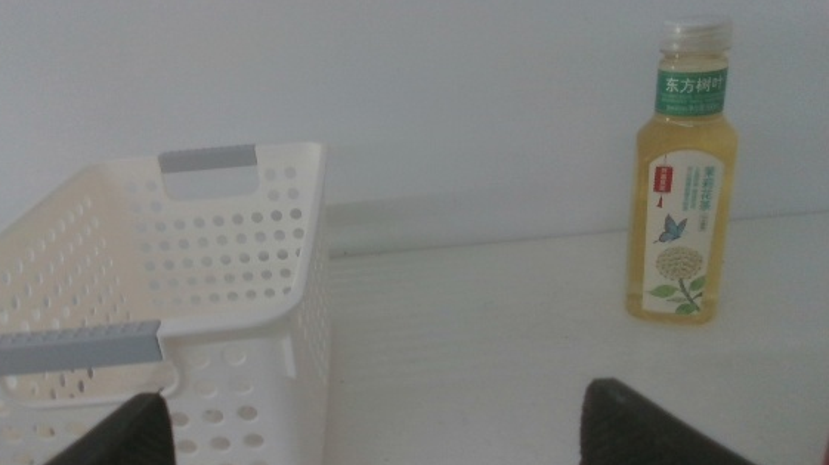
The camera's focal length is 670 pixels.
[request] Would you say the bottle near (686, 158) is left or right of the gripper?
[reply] right
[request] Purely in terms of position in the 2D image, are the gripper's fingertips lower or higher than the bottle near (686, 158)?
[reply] lower
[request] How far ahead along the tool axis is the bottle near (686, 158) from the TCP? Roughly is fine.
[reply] 12 inches
